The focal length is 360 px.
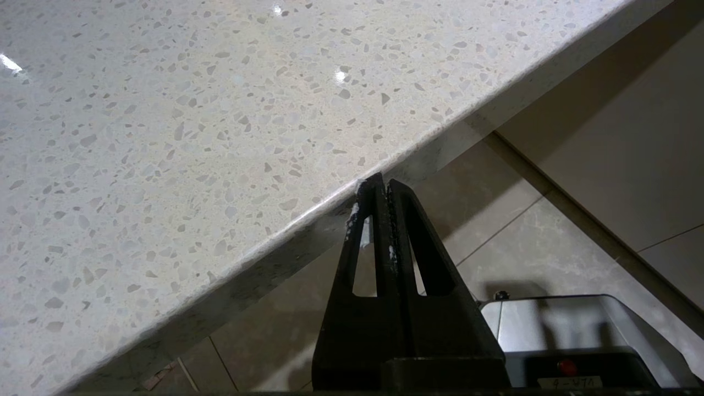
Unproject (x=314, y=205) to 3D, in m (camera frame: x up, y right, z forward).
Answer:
(-0.001, -0.012, 0.117)

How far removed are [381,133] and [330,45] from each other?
0.052 meters

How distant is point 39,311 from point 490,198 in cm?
106.6

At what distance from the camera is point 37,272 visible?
11.0 centimetres

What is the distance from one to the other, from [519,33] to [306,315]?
2.849 ft

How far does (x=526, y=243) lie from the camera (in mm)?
975

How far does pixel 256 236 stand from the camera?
113mm

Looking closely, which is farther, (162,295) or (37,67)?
(37,67)

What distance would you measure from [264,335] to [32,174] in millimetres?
869

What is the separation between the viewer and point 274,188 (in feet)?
0.395

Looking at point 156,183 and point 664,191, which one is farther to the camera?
point 664,191

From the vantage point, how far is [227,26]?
161mm

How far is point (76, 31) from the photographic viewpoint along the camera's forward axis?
16.8 cm

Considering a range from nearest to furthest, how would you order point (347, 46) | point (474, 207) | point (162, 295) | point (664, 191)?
point (162, 295), point (347, 46), point (664, 191), point (474, 207)

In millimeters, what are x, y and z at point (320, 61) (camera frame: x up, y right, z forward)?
(59, -13, 149)

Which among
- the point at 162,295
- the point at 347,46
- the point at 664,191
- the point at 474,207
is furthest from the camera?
the point at 474,207

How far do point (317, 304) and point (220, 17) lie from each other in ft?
2.744

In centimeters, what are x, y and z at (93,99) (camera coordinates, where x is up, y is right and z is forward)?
(4.1, -10.4, 14.2)

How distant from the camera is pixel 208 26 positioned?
0.163 metres

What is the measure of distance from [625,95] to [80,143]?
0.843m

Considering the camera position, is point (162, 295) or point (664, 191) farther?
point (664, 191)

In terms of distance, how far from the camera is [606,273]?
91.7 cm

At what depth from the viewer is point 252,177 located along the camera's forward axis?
0.123 meters
